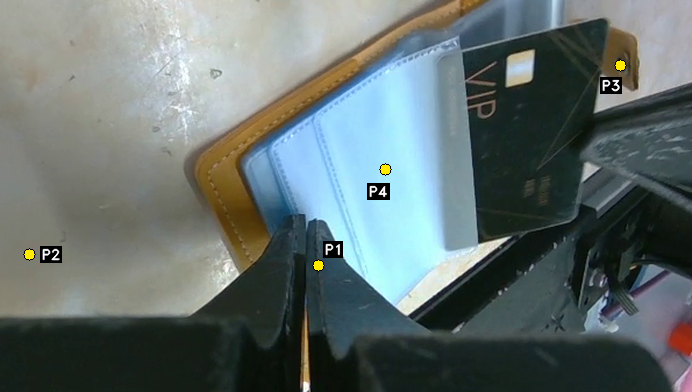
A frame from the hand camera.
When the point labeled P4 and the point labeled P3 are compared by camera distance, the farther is the point labeled P3.
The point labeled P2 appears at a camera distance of 11 cm.
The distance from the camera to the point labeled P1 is 10 cm.
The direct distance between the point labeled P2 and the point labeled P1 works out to 6 cm.
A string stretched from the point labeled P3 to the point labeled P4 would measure 11 cm.
